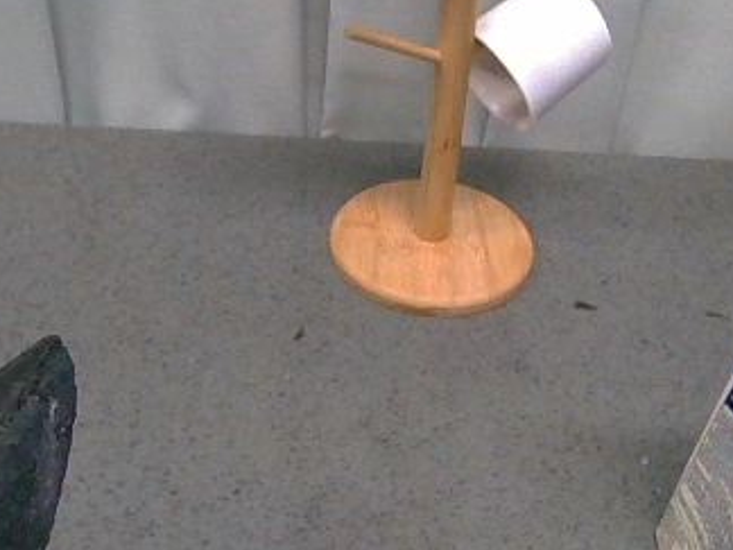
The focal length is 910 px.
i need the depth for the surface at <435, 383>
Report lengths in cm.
48.9 cm

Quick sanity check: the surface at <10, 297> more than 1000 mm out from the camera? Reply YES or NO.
NO

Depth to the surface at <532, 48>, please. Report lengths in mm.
484 mm

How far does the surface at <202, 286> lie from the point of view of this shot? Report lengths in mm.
541 mm

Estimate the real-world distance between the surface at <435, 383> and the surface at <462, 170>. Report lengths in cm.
22.1 cm

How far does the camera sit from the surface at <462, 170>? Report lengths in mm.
662 mm

